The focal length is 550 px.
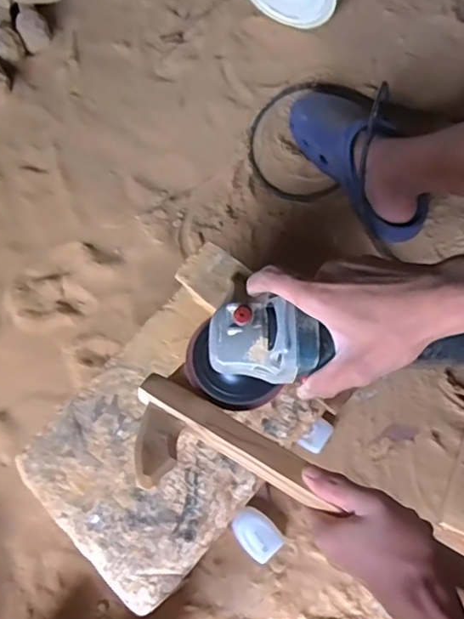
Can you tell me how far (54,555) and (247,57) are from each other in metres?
0.801

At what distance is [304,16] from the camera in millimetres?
926

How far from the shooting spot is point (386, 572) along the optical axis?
0.389m

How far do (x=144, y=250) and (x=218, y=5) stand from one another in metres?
0.470

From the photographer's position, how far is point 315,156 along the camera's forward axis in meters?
0.824

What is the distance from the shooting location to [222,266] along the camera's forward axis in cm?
62.2

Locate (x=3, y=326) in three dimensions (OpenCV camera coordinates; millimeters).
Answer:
(-323, 24, 794)

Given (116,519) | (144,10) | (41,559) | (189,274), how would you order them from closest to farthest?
1. (116,519)
2. (189,274)
3. (41,559)
4. (144,10)

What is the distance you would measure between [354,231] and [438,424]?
0.292 metres

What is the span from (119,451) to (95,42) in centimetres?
72.6

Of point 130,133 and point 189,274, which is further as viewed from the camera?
point 130,133

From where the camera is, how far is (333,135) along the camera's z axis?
769 millimetres

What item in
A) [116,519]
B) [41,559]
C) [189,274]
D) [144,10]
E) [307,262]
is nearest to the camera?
[116,519]

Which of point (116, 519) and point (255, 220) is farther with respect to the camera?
point (255, 220)

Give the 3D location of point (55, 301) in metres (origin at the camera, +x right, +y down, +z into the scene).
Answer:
(-0.254, -0.011, 0.806)

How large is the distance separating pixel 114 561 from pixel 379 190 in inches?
21.36

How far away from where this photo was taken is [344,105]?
0.807 metres

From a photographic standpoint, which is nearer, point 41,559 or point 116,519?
point 116,519

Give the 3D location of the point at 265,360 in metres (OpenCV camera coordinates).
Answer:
(0.026, 0.039, 0.421)

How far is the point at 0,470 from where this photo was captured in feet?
2.396

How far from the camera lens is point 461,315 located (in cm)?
36.2

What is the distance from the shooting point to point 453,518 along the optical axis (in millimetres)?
647

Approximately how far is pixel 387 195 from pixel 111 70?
1.719 feet
